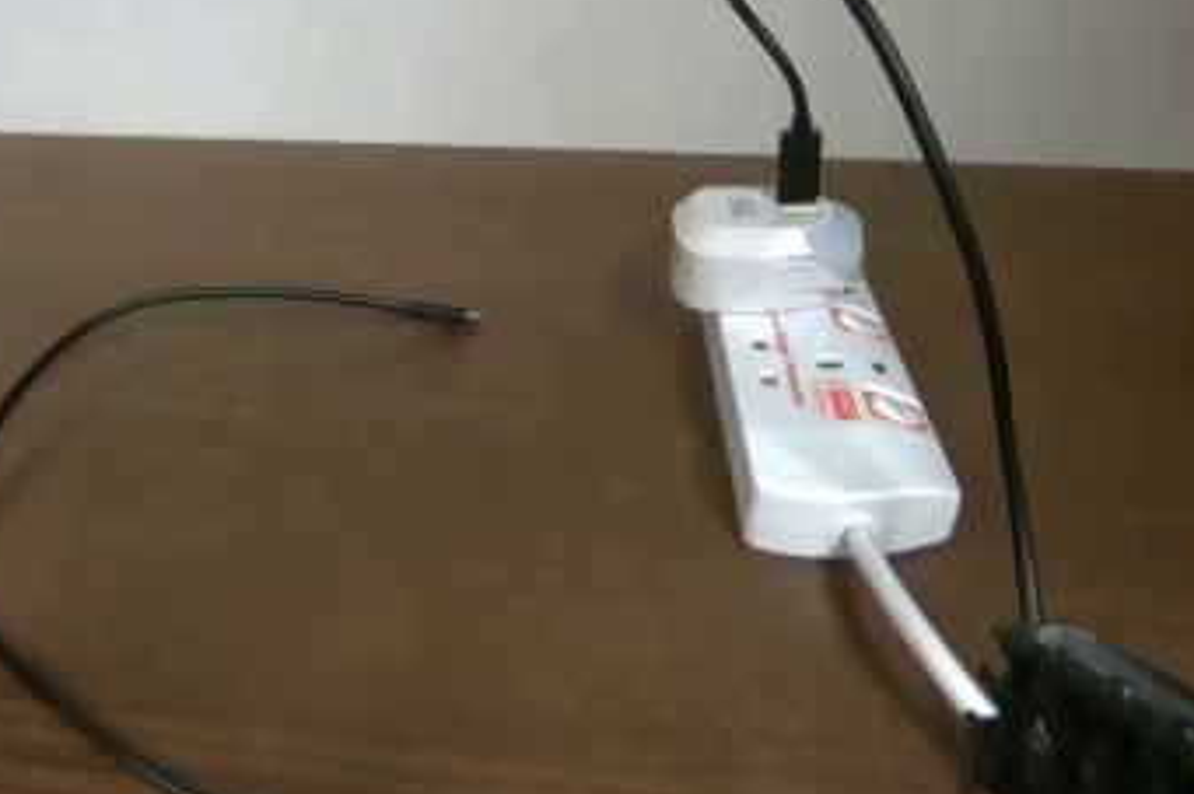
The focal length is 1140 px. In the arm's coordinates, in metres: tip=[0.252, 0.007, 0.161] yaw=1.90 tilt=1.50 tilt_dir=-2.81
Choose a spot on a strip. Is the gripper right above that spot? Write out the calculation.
Strip: pixel (835, 403)
Where the gripper would land: below the image
Error right in the image ≈ 0.125 m
Error up in the image ≈ 0.242 m
Image right, in the arm's axes = (cos(yaw), sin(yaw)) = (cos(1.90), sin(1.90)) = (-0.323, 0.946)
Image up, in the arm's axes = (-sin(yaw), cos(yaw)) = (-0.946, -0.323)
Move = error right × image right + error up × image up = 0.125 × (-0.323, 0.946) + 0.242 × (-0.946, -0.323) = (-0.269, 0.040) m
Target = tip + move = (0.252, 0.007) + (-0.269, 0.040) = (-0.017, 0.047) m
Length of the move = √((-0.269)² + 0.040²) = 0.272 m
Lined up (within 0.02 m)? 0.272 ≥ 0.02, so no
